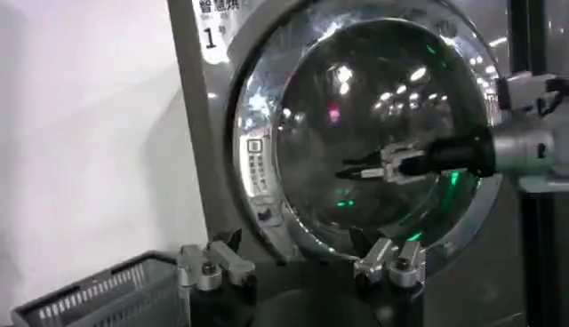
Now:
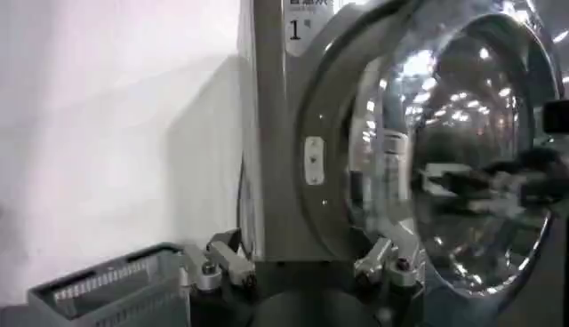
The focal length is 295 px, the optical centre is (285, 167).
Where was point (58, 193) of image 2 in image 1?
[42, 214]
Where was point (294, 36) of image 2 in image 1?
[210, 44]
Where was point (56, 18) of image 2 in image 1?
[19, 46]
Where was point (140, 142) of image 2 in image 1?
[116, 157]
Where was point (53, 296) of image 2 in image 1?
[37, 314]
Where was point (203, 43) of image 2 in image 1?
[167, 53]
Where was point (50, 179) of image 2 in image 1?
[33, 201]
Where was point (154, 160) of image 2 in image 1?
[131, 173]
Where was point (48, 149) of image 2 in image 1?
[28, 174]
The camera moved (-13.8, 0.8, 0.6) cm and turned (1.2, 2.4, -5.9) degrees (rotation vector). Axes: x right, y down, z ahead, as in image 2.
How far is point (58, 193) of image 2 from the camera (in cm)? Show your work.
Same point in image 1: (42, 214)
Lens distortion: small
With the camera's turn undone = (42, 214) rotated by (-1.2, -2.4, 5.9) degrees = (16, 195)
Disparity in x = 16 − 58 = -42 px
Pixels from centre = 16 − 285 = -269 px
Depth = (focal length × move right − pixels from centre × move ahead) / disparity = (295 × (-13.8) − (-269) × 0.6) / (-42) = (-4071 − (-161.4)) / (-42) = -3909.6 / (-42) = 93.1 cm
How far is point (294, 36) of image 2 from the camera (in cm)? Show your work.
Same point in image 1: (210, 44)
Lens distortion: small
With the camera's turn undone = (210, 44) rotated by (-1.2, -2.4, 5.9) degrees = (210, 42)
Disparity in x = 210 − 294 = -84 px
Pixels from centre = 210 − 285 = -75 px
Depth = (focal length × move right − pixels from centre × move ahead) / disparity = (295 × (-13.8) − (-75) × 0.6) / (-84) = (-4071 − (-45)) / (-84) = -4026 / (-84) = 47.9 cm
